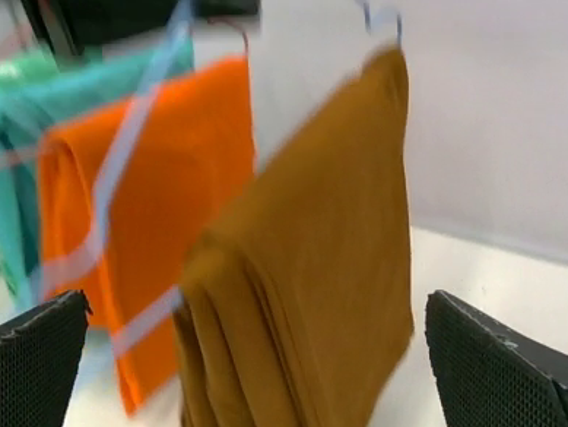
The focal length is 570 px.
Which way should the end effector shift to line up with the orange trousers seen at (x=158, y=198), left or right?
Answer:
Left.
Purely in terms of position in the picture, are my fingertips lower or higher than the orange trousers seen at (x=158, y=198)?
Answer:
Lower.
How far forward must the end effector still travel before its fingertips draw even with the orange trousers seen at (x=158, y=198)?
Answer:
Approx. 9.9 inches.
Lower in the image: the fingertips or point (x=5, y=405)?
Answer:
Point (x=5, y=405).
